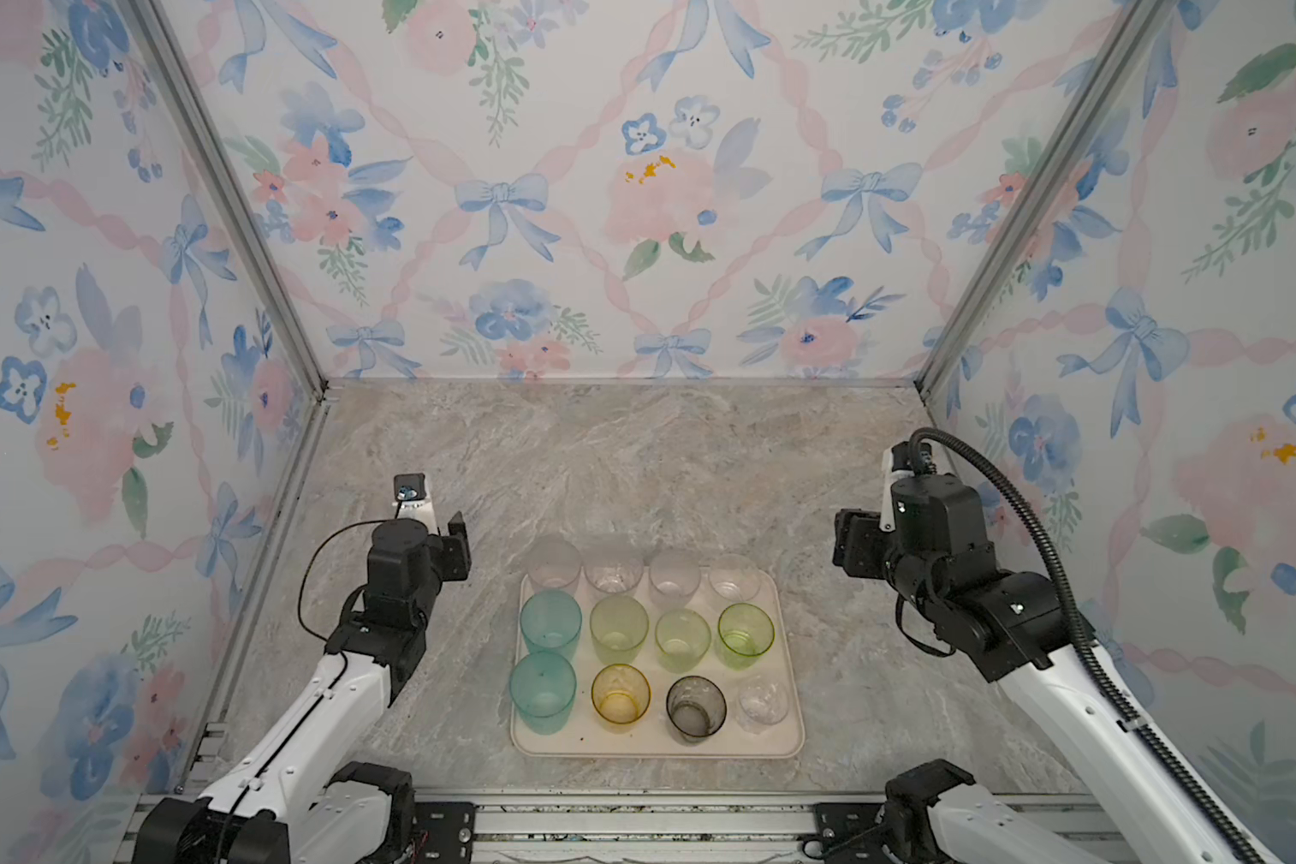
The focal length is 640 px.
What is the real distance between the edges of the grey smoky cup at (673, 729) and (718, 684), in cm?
10.1
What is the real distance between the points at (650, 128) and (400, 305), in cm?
52.7
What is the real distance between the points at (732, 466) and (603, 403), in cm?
27.2
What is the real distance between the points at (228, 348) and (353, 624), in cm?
59.6
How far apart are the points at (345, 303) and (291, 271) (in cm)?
9.9
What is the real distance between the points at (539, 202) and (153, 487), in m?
0.672
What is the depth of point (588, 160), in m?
0.961
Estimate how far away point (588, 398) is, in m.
1.228
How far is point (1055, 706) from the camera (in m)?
0.462
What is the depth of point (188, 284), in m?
0.892
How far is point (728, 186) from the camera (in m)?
0.991
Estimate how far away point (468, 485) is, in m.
1.091
